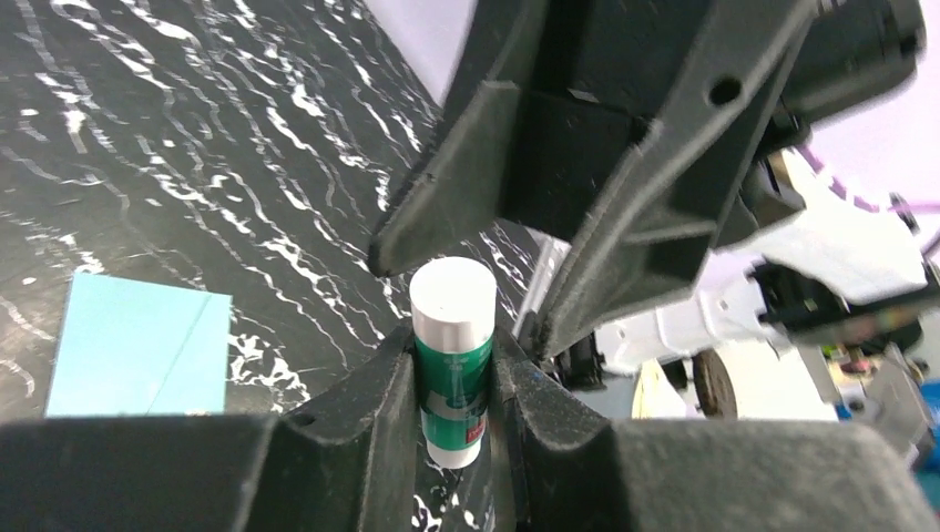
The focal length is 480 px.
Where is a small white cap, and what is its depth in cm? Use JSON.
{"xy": [451, 288], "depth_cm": 10.4}
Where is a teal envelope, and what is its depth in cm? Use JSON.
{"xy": [142, 359], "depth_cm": 34.4}
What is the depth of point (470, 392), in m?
0.118
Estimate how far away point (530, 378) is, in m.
0.096
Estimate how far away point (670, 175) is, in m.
0.118
